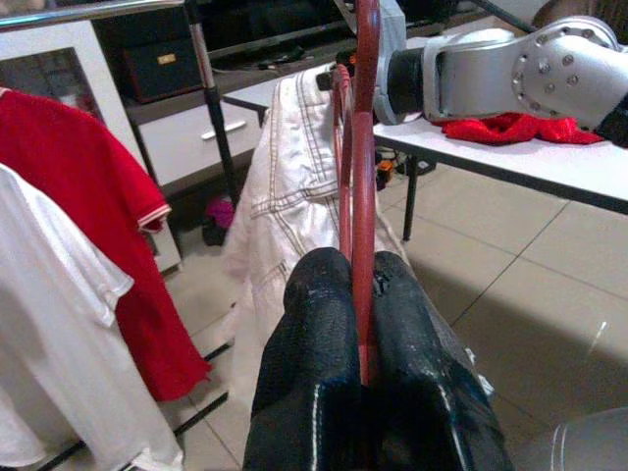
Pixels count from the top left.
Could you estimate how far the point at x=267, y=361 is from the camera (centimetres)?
6.6 centimetres
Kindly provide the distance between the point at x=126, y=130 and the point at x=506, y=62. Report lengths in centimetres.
108.9 centimetres
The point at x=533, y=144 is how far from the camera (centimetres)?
52.0 centimetres
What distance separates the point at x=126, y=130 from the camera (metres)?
1.102 metres
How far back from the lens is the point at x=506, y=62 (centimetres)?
24.7 centimetres
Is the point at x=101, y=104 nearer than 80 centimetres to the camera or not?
No
